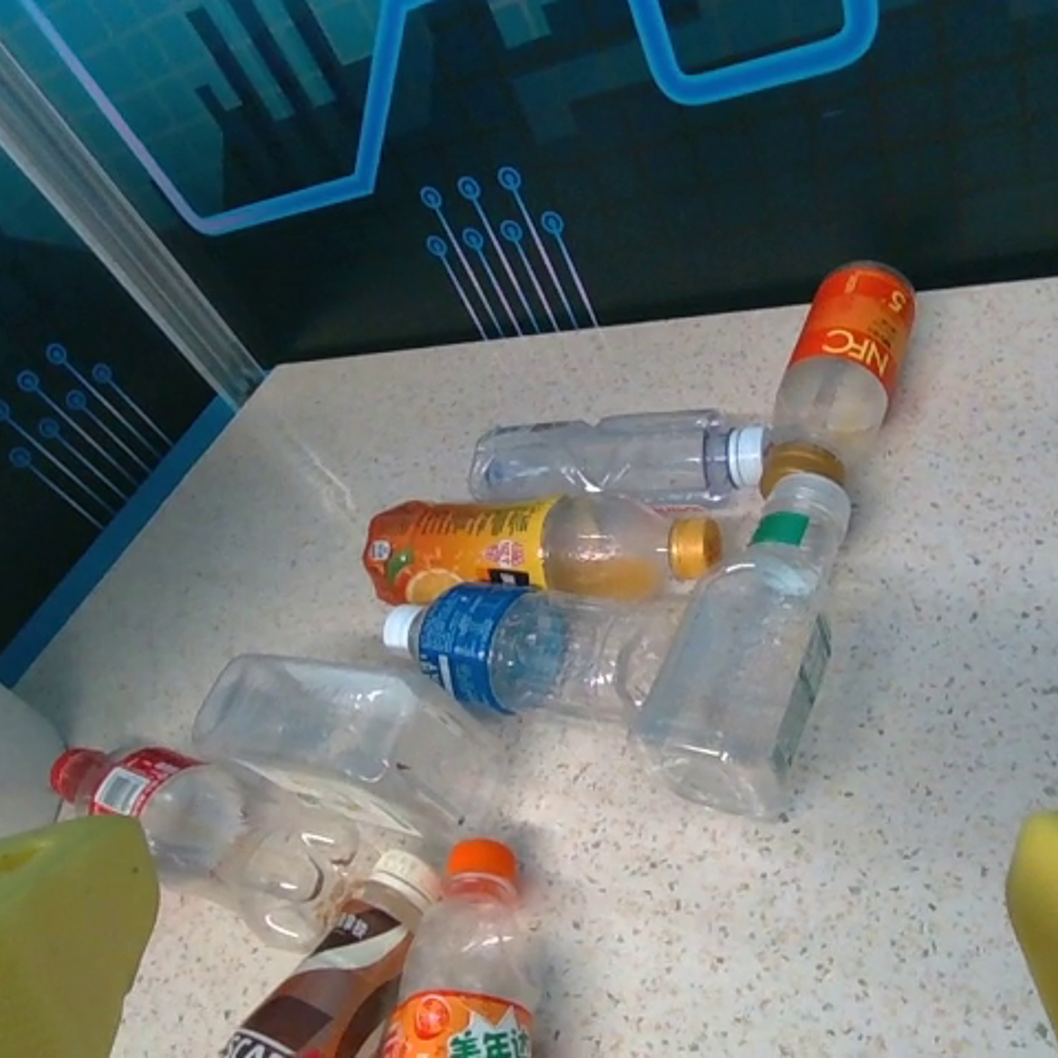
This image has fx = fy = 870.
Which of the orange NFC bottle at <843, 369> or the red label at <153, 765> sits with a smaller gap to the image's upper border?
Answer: the orange NFC bottle
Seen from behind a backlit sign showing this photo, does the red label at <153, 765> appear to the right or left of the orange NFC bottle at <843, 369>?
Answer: right
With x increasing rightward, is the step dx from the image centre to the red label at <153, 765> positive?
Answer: no
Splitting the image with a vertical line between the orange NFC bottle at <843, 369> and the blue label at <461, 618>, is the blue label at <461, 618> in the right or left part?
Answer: left
